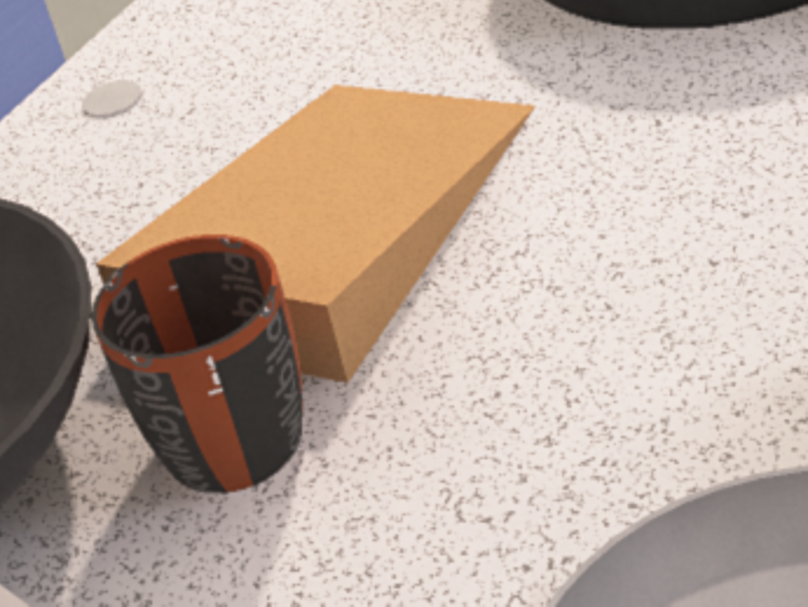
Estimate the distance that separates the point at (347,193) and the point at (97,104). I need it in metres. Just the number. 0.141
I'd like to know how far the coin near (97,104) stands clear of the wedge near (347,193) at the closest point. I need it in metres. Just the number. 0.070
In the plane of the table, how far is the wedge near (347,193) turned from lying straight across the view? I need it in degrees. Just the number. 64
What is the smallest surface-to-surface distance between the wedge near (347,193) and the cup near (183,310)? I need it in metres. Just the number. 0.006
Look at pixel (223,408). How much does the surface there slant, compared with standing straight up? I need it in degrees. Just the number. 3
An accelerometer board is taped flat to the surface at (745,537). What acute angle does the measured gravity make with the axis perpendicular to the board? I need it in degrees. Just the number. 42
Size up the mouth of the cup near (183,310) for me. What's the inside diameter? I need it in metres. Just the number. 0.045
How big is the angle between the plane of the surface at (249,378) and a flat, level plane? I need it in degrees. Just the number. 88
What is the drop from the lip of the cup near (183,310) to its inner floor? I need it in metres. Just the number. 0.048
